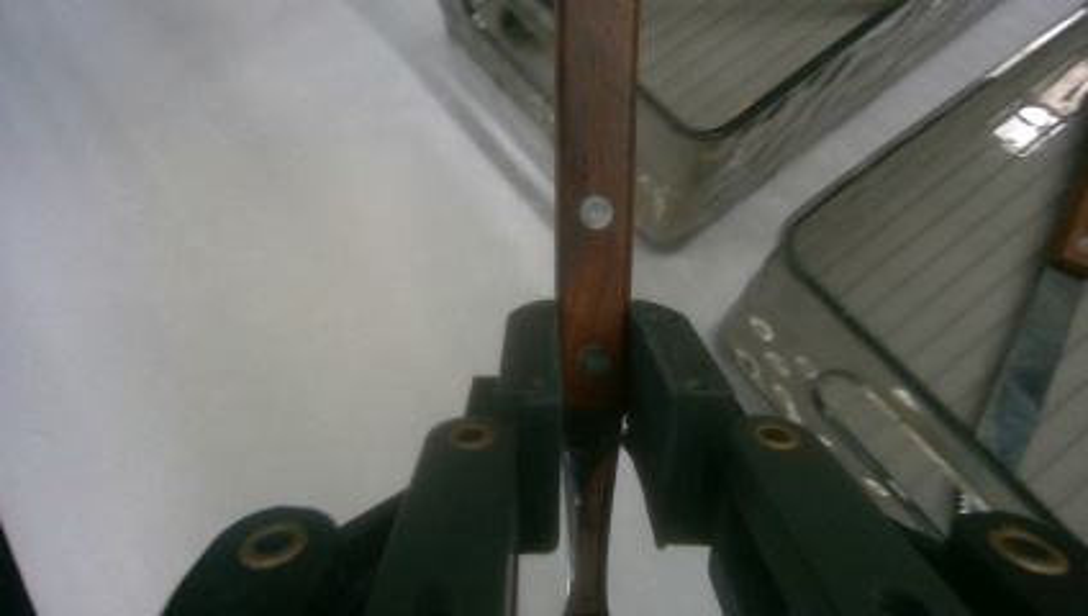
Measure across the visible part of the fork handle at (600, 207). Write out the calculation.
True span ≈ 1.1 cm
Edge pixels: (558, 207), (632, 207)
Apparent span = 632 - 558 = 74 px
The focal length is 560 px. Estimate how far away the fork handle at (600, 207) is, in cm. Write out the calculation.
Distance = focal length · true span / apparent span = 560 · 1.1 / 74 = 8.3 cm
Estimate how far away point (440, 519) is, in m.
0.054
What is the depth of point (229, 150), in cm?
24.1
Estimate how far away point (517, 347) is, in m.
0.082
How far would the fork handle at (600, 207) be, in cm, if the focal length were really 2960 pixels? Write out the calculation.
Distance = focal length · true span / apparent span = 2960 · 1.1 / 74 = 44.0 cm
